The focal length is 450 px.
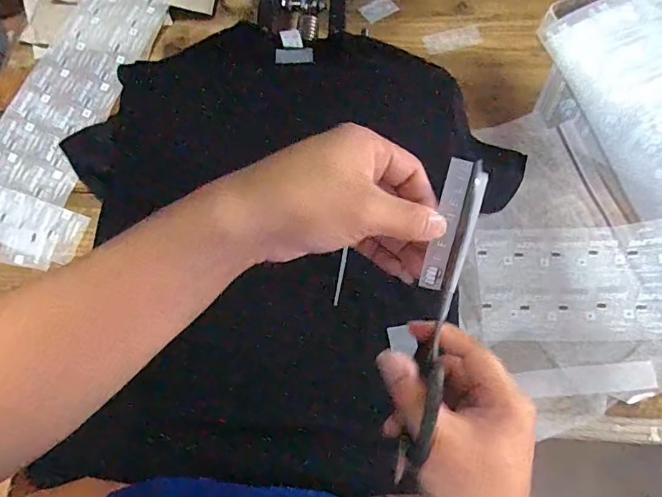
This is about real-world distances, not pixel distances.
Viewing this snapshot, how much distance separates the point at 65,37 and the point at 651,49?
853 millimetres

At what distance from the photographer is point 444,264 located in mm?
281

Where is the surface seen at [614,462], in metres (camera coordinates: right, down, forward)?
(0.558, 0.421, 0.894)

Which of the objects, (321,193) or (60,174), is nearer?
(321,193)

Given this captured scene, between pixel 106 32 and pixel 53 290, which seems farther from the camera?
pixel 106 32

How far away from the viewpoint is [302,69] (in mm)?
610

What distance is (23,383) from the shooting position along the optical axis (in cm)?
23.3

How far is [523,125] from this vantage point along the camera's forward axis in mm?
677

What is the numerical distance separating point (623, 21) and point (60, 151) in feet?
2.673

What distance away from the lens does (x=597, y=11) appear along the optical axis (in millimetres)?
622

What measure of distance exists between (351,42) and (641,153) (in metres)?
0.411

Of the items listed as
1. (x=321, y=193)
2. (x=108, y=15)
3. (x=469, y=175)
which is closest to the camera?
(x=321, y=193)

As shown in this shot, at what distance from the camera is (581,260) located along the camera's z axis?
0.627m

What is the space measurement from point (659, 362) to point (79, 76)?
92.4 cm

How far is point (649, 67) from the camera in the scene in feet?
1.928

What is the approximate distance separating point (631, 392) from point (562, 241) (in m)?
0.210

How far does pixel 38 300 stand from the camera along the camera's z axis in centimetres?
23.3

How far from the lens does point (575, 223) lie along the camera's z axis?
2.106 feet

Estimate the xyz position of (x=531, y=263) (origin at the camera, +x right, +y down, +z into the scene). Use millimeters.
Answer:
(277, 21, 627)

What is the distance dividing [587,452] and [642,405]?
42.5 centimetres

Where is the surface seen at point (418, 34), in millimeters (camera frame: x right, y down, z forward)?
(143, -349, 742)

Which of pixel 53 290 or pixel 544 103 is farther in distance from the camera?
pixel 544 103

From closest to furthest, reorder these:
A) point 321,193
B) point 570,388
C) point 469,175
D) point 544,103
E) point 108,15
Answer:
1. point 321,193
2. point 469,175
3. point 570,388
4. point 544,103
5. point 108,15
